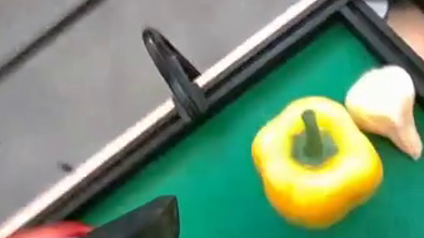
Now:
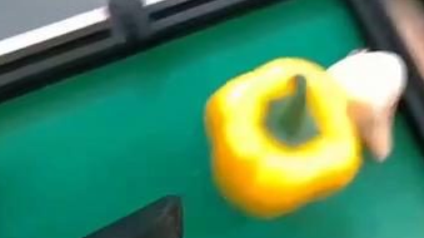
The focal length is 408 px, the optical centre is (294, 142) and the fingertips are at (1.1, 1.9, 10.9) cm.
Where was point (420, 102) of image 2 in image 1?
out of view
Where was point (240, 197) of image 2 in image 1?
[290, 216]
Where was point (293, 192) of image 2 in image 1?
[329, 203]
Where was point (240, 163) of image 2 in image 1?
[279, 190]
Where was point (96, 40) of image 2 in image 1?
[171, 124]
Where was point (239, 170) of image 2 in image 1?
[280, 195]
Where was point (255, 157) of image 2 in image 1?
[290, 182]
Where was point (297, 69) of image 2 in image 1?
[306, 105]
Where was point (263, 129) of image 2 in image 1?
[293, 159]
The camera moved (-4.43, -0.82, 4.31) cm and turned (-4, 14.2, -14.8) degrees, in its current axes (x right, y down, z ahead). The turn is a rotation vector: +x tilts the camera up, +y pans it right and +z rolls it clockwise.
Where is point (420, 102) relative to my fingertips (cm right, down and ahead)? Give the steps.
Match in image 1: out of view, so can't triangulate
Depth by eye ≈ 26.4 cm
Right of the camera = (x - centre x) * depth / focal length = (420 - 294) * 26.4 / 408 = 8.2 cm
Down from the camera = (y - centre y) * depth / focal length = (102 - 142) * 26.4 / 408 = -2.6 cm
Offset = (right, down, depth) - fingertips = (8.2, -2.6, 26.4) - (1.1, 1.9, 10.9) = (7.1, -4.5, 15.5) cm
Between the fingers? no
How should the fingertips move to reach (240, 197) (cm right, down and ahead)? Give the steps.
Match in image 1: (290, 216)
Lens distortion: small
With the camera's turn undone = (290, 216) rotated by (4, -14.2, 14.8) degrees = (172, 173)
Shift in x = 172 - 240 = -68 px
Pixels from centre = 172 - 294 = -122 px
Depth = (focal length * move right - pixels from centre * move ahead) / shift = (408 * (-4.43) - (-122) * 4.31) / (-68) = (-1807.44 - (-525.82)) / (-68) = -1281.62 / (-68) = 18.8 cm
Right of the camera = (x - centre x) * depth / focal length = (240 - 294) * 18.8 / 408 = -2.5 cm
Down from the camera = (y - centre y) * depth / focal length = (197 - 142) * 18.8 / 408 = 2.5 cm
Offset = (right, down, depth) - fingertips = (-2.5, 2.5, 18.8) - (1.1, 1.9, 10.9) = (-3.6, 0.6, 7.9) cm
Between the fingers? no
